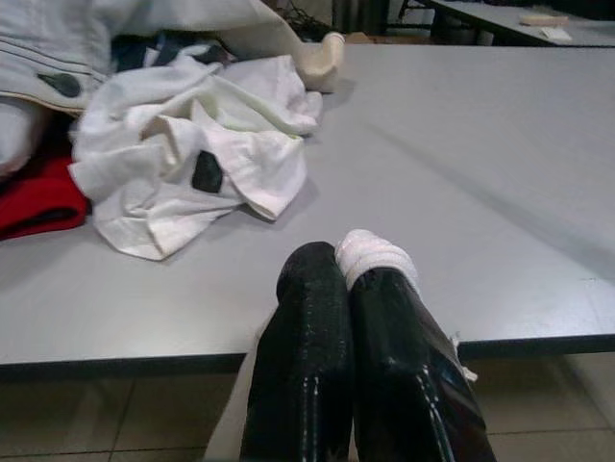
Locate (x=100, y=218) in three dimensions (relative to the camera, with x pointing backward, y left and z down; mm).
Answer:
(-259, 140, -8)

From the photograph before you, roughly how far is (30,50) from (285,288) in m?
0.270

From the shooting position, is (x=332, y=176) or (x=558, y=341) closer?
(x=558, y=341)

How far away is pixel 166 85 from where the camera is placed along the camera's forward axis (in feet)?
0.955

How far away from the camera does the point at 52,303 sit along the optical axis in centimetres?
21.4

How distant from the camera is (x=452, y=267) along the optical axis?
25.5cm

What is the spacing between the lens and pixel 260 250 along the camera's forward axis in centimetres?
25.7

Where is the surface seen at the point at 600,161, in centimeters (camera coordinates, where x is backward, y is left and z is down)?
(-38.7, -28.9, -7.0)

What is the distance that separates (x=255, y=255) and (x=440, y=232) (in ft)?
0.441

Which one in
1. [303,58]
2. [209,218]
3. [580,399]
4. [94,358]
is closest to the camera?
[94,358]

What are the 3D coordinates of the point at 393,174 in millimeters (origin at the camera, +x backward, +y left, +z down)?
(-344, -73, -50)

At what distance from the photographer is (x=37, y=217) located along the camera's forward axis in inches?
9.96

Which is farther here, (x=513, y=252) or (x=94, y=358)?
(x=513, y=252)

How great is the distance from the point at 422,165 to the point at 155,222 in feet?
0.777

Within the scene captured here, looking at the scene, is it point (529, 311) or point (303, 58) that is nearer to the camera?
point (529, 311)

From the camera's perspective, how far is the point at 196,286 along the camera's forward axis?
0.231 m

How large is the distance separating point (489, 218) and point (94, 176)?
28.3cm

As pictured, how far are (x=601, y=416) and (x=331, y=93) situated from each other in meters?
0.964

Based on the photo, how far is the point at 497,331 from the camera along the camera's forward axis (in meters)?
0.217

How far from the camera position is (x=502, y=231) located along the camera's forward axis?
0.289 m

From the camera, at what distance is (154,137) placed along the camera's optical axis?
25.9 centimetres

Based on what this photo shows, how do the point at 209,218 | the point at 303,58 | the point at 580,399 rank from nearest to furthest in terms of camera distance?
the point at 209,218 < the point at 303,58 < the point at 580,399

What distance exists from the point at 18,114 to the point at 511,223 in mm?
346
